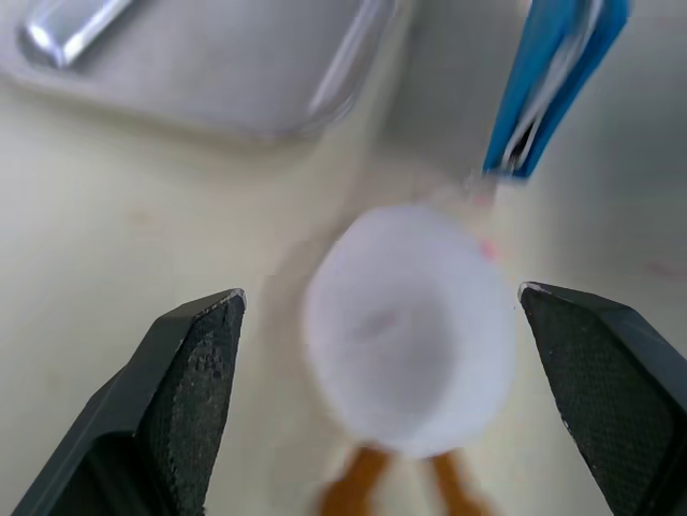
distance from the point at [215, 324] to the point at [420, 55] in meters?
0.208 meters
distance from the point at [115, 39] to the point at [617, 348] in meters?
0.296 meters
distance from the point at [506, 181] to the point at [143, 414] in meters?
0.183 meters
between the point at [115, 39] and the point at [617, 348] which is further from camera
The point at [115, 39]
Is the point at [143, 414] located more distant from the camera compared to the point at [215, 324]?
Nope
